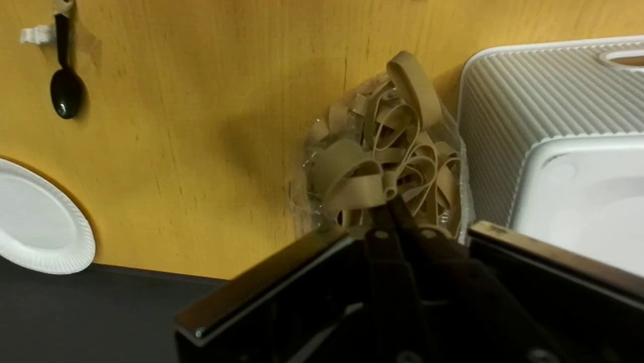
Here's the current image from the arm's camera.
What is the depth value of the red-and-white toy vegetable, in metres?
Not visible.
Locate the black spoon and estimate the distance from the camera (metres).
(65, 85), 0.416m
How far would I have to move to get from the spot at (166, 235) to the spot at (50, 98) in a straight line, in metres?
0.223m.
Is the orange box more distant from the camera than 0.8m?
No orange box visible.
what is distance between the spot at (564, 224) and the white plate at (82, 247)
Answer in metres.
0.628m.
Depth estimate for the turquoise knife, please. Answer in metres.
No turquoise knife visible.
